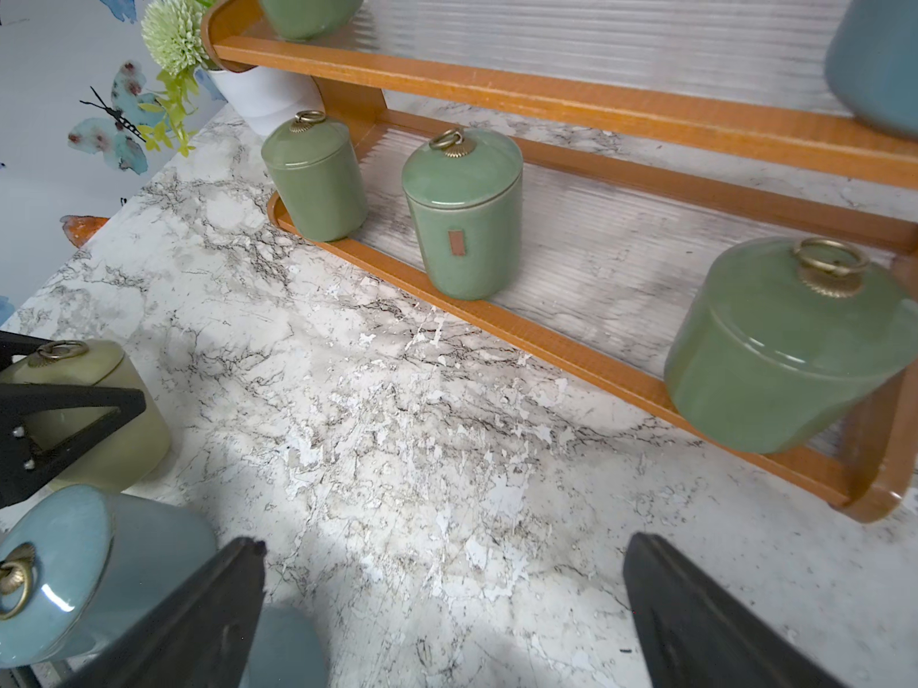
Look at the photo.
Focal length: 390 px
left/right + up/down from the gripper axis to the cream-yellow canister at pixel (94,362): Left: 237 millimeters, then down: 40 millimeters
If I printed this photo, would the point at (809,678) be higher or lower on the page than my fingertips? Lower
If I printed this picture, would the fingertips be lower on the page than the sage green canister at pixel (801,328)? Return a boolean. True
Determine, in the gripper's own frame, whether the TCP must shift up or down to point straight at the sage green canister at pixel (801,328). Up
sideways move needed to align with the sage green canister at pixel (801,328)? Right: 142 millimeters
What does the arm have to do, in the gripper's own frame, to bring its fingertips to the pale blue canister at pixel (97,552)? Left: 182 millimeters, then down: 94 millimeters, then forward: 71 millimeters
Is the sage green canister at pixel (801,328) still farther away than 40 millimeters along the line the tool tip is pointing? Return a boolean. True
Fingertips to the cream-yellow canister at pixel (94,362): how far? About 290 millimeters
